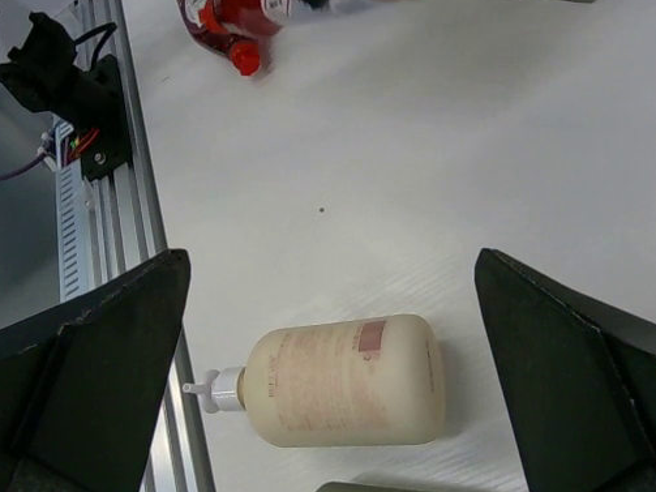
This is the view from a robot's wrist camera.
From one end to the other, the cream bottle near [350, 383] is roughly 172 mm.
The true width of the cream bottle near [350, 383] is 70 mm.
